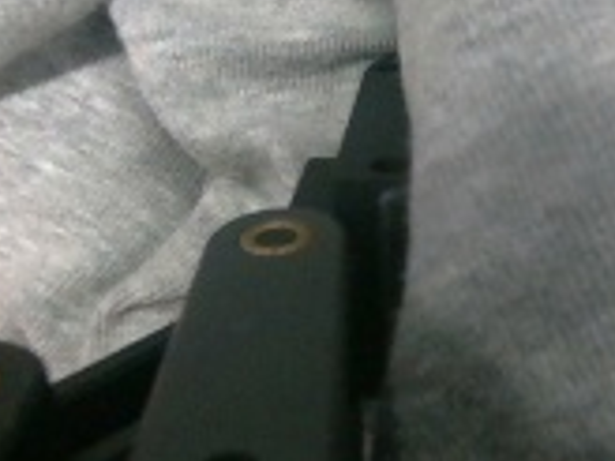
The Euclidean distance from the plain heather-grey cloth seen at column 583, row 211 to pixel column 549, row 305 measures 0.009 meters.
The z-distance from the camera to the plain heather-grey cloth seen at column 583, row 211 is 0.067 meters.
The estimated depth of pixel column 328, row 282 from the camera is 0.075 meters.
For pixel column 84, row 402 versus pixel column 24, row 223, the deeper object is pixel column 24, row 223.
From the look of it, pixel column 95, row 429 is 0.080 meters from the camera.
From the viewpoint of this photo, pixel column 20, row 365 is 0.072 meters away.
Pixel column 496, row 301 has a depth from the camera of 0.069 meters.
Looking through the camera, pixel column 549, row 305 is about 0.067 meters away.
